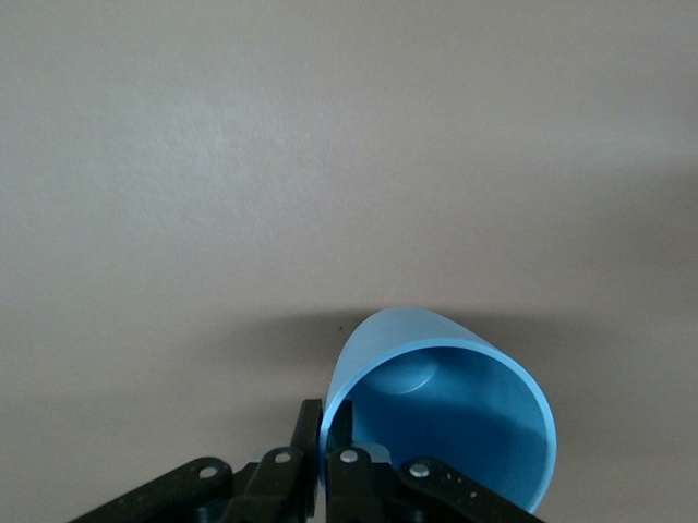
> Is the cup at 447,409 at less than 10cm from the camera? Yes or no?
no
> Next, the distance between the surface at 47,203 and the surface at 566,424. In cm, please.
about 31.7cm
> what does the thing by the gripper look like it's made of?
It looks like smooth plastic.
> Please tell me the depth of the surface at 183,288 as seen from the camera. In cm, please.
about 22.5cm
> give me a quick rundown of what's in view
A light blue cup is tilted with its open end toward the camera, at the black gripper fingers along the bottom edge. Behind it is a plain greyish surface with soft shadows, and nothing else is on it.
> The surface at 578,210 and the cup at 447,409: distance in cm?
about 13.7cm
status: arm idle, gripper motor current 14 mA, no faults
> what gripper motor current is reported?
14 mA
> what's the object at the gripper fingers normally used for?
It's a cup, normally used for holding drinks.
